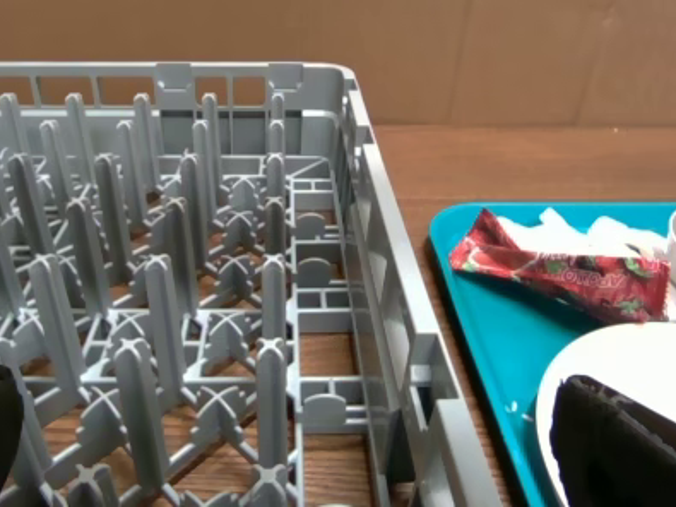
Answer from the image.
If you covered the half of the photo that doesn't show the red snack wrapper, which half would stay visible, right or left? right
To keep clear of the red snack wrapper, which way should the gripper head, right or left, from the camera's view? left
